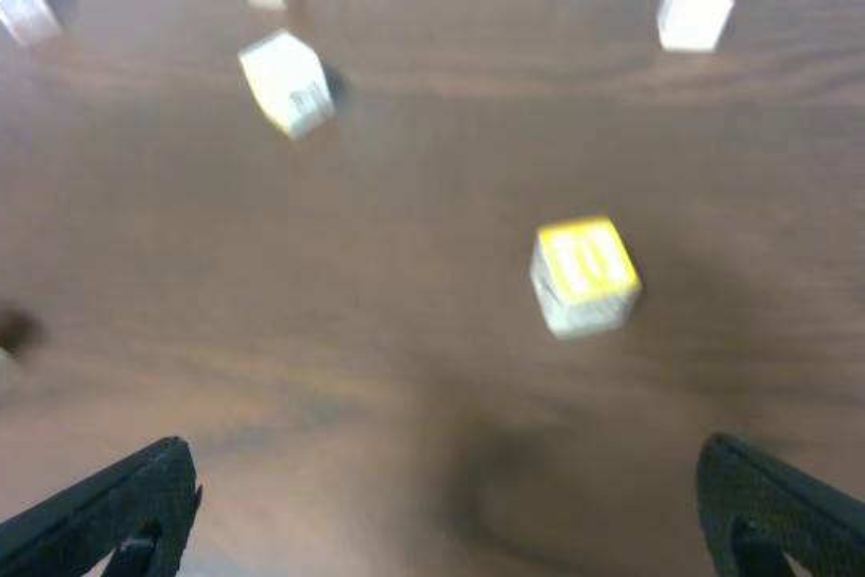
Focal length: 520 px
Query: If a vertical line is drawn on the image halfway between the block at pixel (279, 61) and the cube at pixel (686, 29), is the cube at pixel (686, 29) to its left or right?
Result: Right
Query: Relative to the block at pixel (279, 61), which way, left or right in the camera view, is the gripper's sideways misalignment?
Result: Right
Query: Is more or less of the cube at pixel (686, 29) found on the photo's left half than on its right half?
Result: Less
